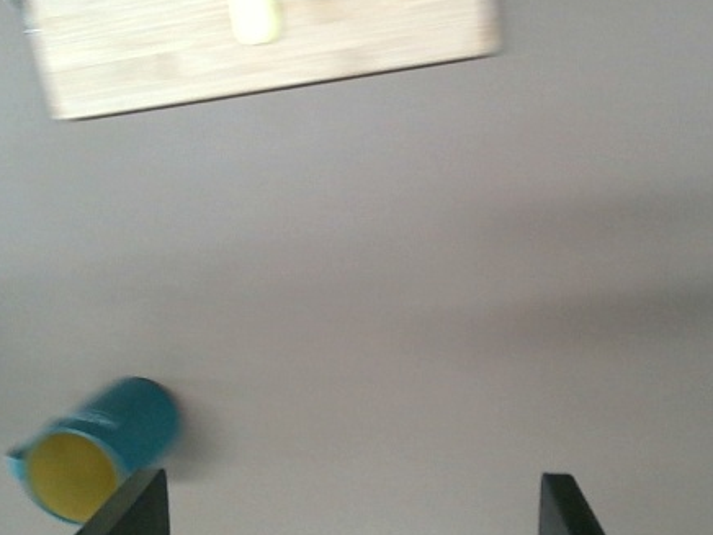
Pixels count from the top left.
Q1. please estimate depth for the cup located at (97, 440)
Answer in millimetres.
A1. 475 millimetres

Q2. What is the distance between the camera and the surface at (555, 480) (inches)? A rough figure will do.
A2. 5 inches

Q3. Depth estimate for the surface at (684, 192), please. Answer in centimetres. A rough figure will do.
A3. 44 centimetres

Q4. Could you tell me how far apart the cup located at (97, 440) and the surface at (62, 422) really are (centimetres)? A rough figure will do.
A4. 4 centimetres

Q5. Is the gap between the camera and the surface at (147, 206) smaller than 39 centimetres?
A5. nope

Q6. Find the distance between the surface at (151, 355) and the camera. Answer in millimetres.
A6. 555 millimetres

